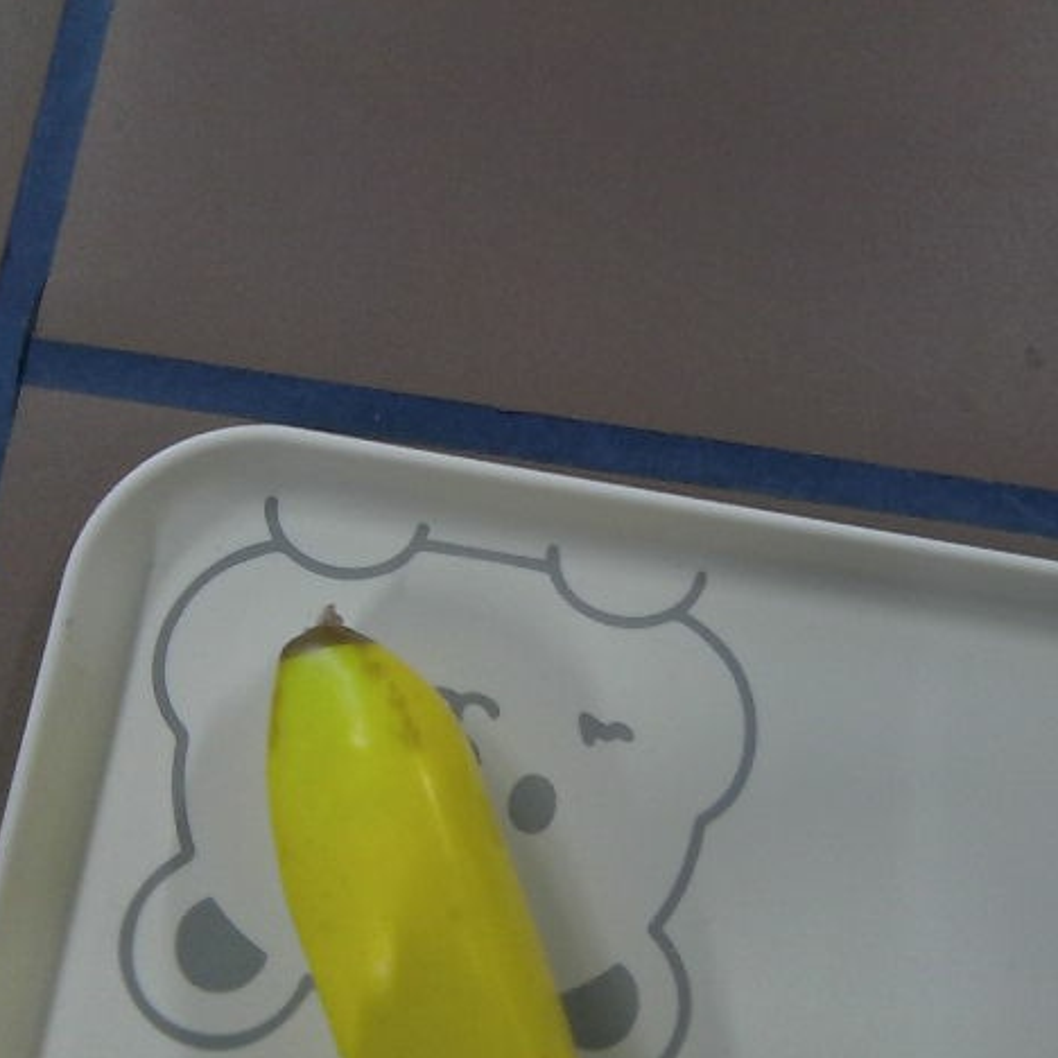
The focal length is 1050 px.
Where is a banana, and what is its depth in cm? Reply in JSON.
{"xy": [401, 885], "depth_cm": 15.9}
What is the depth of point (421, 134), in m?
0.218
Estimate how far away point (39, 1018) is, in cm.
18.3
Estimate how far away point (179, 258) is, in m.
0.210
